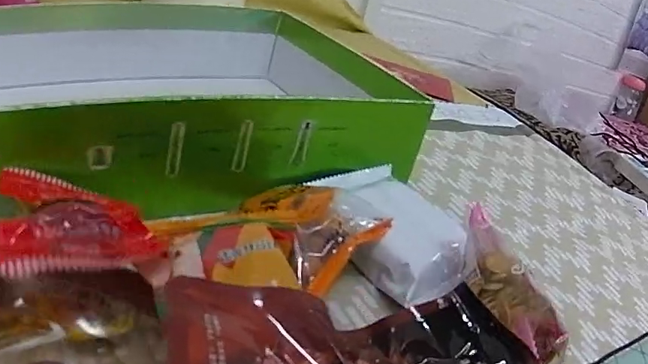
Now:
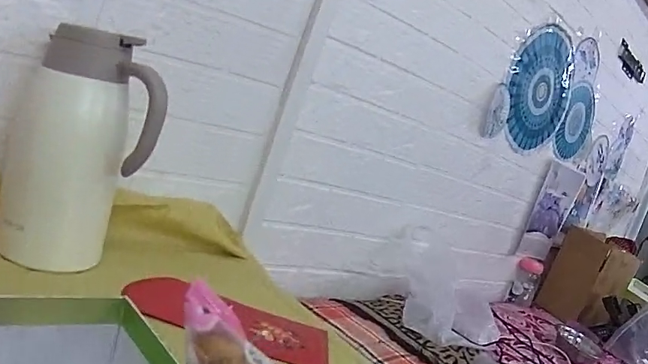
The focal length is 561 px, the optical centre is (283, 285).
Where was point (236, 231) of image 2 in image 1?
[358, 13]
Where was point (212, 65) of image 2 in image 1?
out of view
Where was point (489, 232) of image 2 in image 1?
[592, 42]
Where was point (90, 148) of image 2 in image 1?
out of view
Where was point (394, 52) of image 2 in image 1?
out of view
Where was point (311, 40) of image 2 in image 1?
out of view
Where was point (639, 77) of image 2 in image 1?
out of view
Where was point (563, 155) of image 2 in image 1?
out of view
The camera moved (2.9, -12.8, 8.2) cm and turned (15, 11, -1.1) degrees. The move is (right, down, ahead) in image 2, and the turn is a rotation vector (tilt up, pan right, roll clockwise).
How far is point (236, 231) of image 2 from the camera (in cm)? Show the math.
Match in image 1: (358, 13)
Lens distortion: too large to triangulate
Depth by eye: about 83.4 cm
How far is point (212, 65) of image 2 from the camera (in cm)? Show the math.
Match in image 1: out of view, so can't triangulate
Depth by eye: about 69.6 cm
